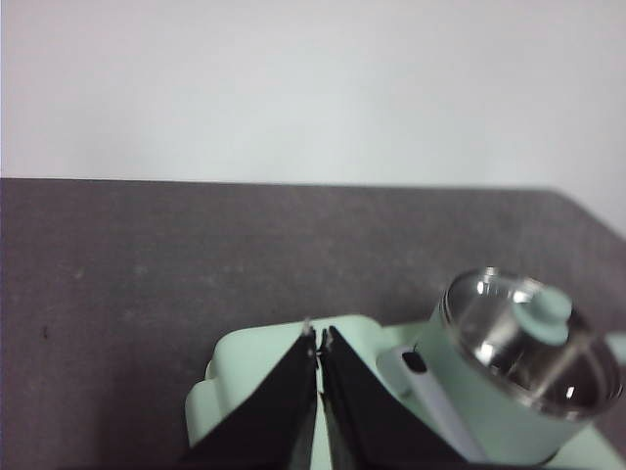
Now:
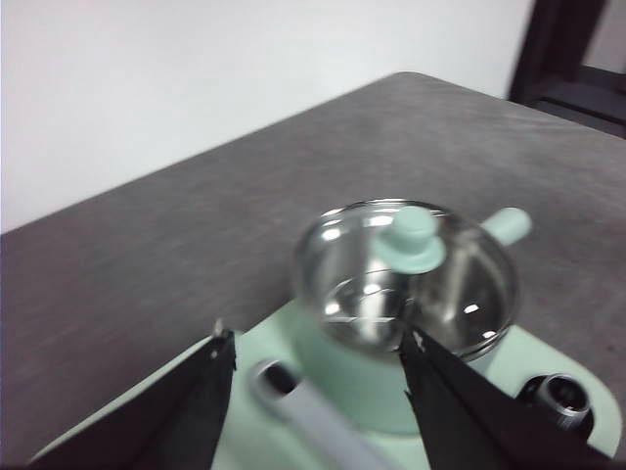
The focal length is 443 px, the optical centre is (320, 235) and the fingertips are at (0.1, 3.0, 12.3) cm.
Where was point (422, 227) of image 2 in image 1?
[560, 309]
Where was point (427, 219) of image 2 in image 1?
[566, 306]
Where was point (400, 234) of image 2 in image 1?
[542, 306]
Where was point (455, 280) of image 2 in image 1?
[558, 366]
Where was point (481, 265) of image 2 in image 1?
[587, 364]
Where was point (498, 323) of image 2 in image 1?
[591, 406]
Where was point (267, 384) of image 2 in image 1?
[402, 360]
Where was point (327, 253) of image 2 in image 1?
[468, 298]
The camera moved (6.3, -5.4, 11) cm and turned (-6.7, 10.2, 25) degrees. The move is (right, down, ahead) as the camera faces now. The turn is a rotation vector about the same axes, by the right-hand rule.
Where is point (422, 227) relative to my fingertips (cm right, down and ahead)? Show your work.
Same point in image 1: (560, 309)
Lens distortion: small
Corrected for the turn = (560, 309) rotated by (6.7, -10.2, -25) degrees = (465, 171)
Parallax in y = 171 - 227 = -56 px
Pixels from centre = 171 - 235 = -64 px
Depth = (focal length × move down - pixels from centre × move ahead) / parallax = (443 × (-5.4) - (-64) × 11) / (-56) = (-2392.2 - (-704)) / (-56) = -1688.2 / (-56) = 30.1 cm
Right of the camera = (x - centre x) × depth / focal length = (422 - 320) × 30.1 / 443 = 6.9 cm
Down from the camera = (y - centre y) × depth / focal length = (227 - 235) × 30.1 / 443 = -0.5 cm
Offset = (right, down, depth) - fingertips = (6.9, -0.5, 30.1) - (0.1, 3.0, 12.3) = (6.8, -3.5, 17.8) cm
Would the fingertips close on that exact spot? no
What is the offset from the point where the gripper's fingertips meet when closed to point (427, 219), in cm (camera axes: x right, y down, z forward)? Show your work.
Same point in image 1: (566, 306)
Lens distortion: small
Corrected for the turn = (566, 306) rotated by (6.7, -10.2, -25) degrees = (469, 166)
Parallax in y = 166 - 219 = -53 px
Pixels from centre = 166 - 235 = -69 px
Depth = (focal length × move down - pixels from centre × move ahead) / parallax = (443 × (-5.4) - (-69) × 11) / (-53) = (-2392.2 - (-759)) / (-53) = -1633.2 / (-53) = 30.8 cm
Right of the camera = (x - centre x) × depth / focal length = (427 - 320) × 30.8 / 443 = 7.4 cm
Down from the camera = (y - centre y) × depth / focal length = (219 - 235) × 30.8 / 443 = -1.1 cm
Offset = (right, down, depth) - fingertips = (7.4, -1.1, 30.8) - (0.1, 3.0, 12.3) = (7.3, -4.1, 18.5) cm
Would the fingertips close on that exact spot? no
